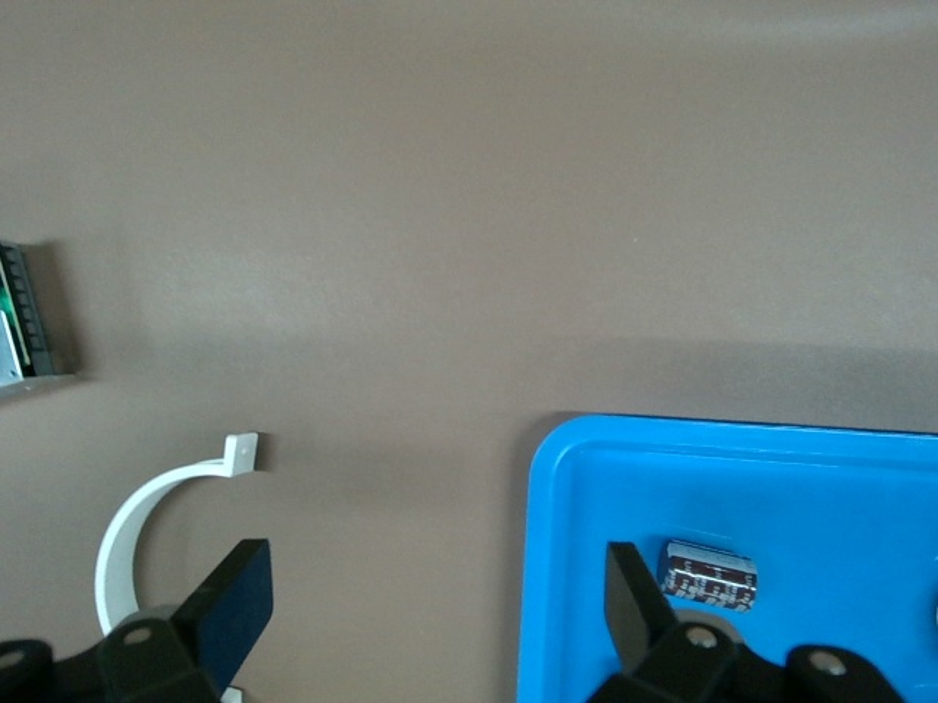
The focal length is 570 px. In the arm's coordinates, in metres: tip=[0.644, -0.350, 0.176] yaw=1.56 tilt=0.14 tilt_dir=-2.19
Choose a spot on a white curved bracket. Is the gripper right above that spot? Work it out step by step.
White curved bracket: pixel (115, 593)
Going straight down, the gripper lands at: (491, 456)
Error right in the picture ≈ -0.244 m
Error up in the picture ≈ -0.089 m
Picture right, in the arm's axes = (cos(yaw), sin(yaw)) = (cos(1.56), sin(1.56)) = (0.011, 1.000)
Picture up, in the arm's axes = (-sin(yaw), cos(yaw)) = (-1.000, 0.011)
Move = error right × picture right + error up × picture up = -0.244 × (0.011, 1.000) + (-0.089) × (-1.000, 0.011) = (0.086, -0.245) m
Target = tip + move = (0.644, -0.350) + (0.086, -0.245) = (0.730, -0.595) m
Length of the move = √(0.086² + (-0.245)²) = 0.260 m
Lined up (within 0.02 m)? 0.260 ≥ 0.02, so no
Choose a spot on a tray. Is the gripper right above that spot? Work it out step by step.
Tray: pixel (831, 508)
Going straight down, the gripper lands at: (491, 456)
Error right in the picture ≈ 0.194 m
Error up in the picture ≈ -0.029 m
Picture right, in the arm's axes = (cos(yaw), sin(yaw)) = (cos(1.56), sin(1.56)) = (0.011, 1.000)
Picture up, in the arm's axes = (-sin(yaw), cos(yaw)) = (-1.000, 0.011)
Move = error right × picture right + error up × picture up = 0.194 × (0.011, 1.000) + (-0.029) × (-1.000, 0.011) = (0.031, 0.194) m
Target = tip + move = (0.644, -0.350) + (0.031, 0.194) = (0.675, -0.156) m
Length of the move = √(0.031² + 0.194²) = 0.196 m
Lined up (within 0.02 m)? 0.196 ≥ 0.02, so no
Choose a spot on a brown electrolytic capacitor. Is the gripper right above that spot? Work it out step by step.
Brown electrolytic capacitor: pixel (714, 577)
Going straight down, the gripper lands at: (491, 456)
Error right in the picture ≈ 0.122 m
Error up in the picture ≈ -0.060 m
Picture right, in the arm's axes = (cos(yaw), sin(yaw)) = (cos(1.56), sin(1.56)) = (0.011, 1.000)
Picture up, in the arm's axes = (-sin(yaw), cos(yaw)) = (-1.000, 0.011)
Move = error right × picture right + error up × picture up = 0.122 × (0.011, 1.000) + (-0.060) × (-1.000, 0.011) = (0.061, 0.121) m
Target = tip + move = (0.644, -0.350) + (0.061, 0.121) = (0.705, -0.229) m
Length of the move = √(0.061² + 0.121²) = 0.136 m
Lined up (within 0.02 m)? 0.136 ≥ 0.02, so no
